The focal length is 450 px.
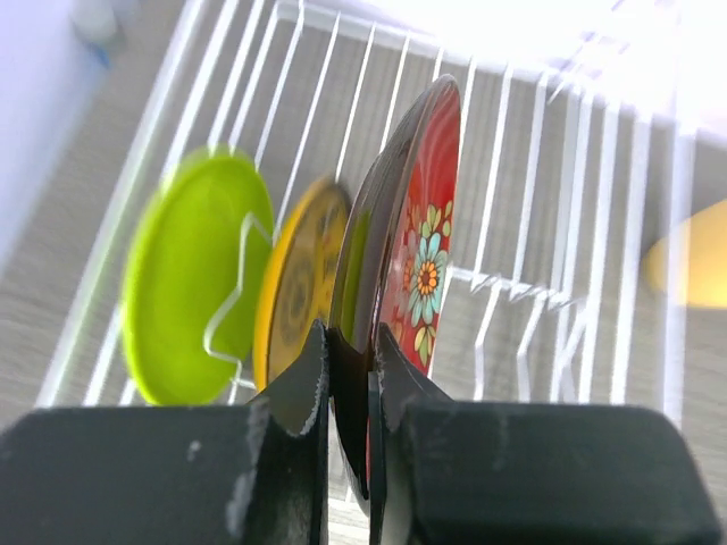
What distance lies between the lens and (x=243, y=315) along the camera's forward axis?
0.283 meters

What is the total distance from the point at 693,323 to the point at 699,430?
0.086 metres

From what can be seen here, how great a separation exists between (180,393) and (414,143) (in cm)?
17.7

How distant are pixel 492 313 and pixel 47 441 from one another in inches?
13.44

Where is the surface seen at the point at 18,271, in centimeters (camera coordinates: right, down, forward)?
(-24.8, -0.2, 31.6)

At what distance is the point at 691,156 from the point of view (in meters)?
0.402

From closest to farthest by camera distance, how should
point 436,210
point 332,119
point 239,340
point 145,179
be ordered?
point 436,210, point 239,340, point 145,179, point 332,119

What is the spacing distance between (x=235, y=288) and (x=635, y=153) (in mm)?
364

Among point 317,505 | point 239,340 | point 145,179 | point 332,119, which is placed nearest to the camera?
point 317,505

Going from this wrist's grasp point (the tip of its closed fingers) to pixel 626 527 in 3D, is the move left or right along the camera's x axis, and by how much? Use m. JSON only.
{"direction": "right", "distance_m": 0.021}

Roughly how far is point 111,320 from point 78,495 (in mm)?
330

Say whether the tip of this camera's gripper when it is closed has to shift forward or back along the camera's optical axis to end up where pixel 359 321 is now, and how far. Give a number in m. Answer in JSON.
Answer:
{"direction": "back", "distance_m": 0.037}

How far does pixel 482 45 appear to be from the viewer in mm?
382

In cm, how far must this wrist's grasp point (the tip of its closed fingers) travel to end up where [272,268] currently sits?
7.9

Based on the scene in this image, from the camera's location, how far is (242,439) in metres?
0.033

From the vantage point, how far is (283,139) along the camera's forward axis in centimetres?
35.9

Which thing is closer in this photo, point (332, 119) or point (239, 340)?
point (239, 340)

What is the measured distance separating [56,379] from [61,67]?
0.239 metres

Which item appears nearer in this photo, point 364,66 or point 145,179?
point 145,179

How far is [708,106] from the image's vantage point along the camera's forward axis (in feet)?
1.251

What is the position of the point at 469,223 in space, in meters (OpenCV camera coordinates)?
(0.085, -0.042, 0.363)

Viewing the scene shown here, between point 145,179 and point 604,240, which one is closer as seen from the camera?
point 145,179

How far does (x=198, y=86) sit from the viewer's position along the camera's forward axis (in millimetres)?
360

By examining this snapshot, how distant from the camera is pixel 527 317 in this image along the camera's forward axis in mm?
353

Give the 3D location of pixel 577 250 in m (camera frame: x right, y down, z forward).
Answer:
(0.177, -0.021, 0.369)

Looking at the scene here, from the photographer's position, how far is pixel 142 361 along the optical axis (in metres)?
0.195

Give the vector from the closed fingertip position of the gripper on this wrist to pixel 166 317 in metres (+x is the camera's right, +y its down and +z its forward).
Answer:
(-0.091, 0.002, 0.062)
